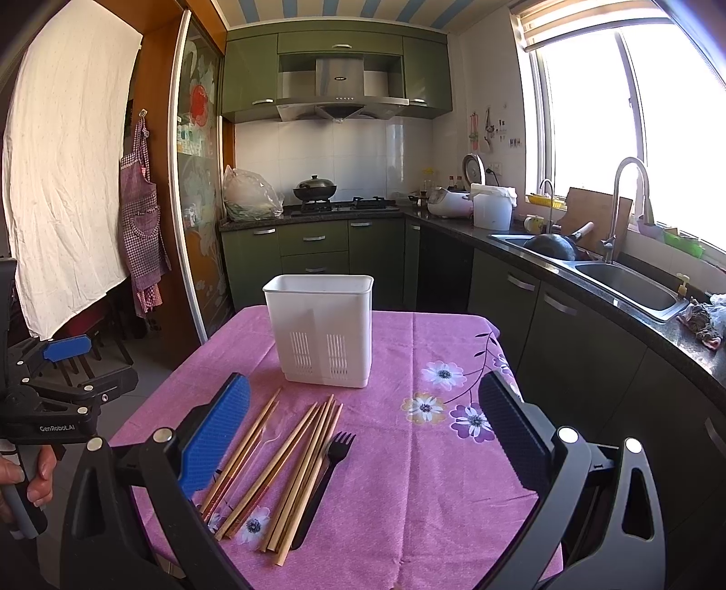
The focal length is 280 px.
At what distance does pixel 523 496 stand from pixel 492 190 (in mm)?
1267

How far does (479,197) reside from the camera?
1.209 metres

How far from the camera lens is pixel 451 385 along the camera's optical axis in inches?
15.75

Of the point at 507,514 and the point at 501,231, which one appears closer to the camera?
the point at 507,514

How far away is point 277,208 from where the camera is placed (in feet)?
5.594

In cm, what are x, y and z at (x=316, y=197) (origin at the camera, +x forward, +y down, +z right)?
(189.2, -73.0, -31.6)

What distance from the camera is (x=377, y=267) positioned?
198.9 cm

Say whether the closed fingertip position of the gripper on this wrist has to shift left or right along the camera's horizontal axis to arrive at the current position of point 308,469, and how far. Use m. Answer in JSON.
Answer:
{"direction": "left", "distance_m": 0.060}

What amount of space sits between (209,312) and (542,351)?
1649mm

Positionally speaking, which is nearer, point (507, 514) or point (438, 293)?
point (507, 514)

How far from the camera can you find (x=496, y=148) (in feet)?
4.849

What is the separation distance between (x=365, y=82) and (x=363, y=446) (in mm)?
2569

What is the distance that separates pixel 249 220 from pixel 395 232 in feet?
3.320

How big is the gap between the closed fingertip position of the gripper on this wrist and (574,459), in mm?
98

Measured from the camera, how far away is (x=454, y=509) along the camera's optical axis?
214 mm

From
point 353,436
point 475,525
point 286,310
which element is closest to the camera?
point 475,525

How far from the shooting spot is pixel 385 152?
2.167 metres

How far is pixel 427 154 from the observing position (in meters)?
2.224

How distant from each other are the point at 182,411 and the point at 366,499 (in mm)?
298

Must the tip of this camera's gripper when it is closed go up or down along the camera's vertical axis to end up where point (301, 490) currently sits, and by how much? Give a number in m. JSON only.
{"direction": "down", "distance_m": 0.167}

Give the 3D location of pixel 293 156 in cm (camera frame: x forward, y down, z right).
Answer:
(204.6, -117.8, -55.6)

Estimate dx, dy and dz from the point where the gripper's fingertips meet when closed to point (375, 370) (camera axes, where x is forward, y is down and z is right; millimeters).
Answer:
(315, 78, 22)

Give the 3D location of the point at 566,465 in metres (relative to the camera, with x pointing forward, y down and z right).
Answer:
(0.049, 0.044, 0.055)

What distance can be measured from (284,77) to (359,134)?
2.771 ft

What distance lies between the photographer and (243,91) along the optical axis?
1.449 metres

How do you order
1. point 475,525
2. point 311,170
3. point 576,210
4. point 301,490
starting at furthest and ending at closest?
point 311,170, point 576,210, point 301,490, point 475,525

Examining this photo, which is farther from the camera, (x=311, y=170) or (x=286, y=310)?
(x=311, y=170)
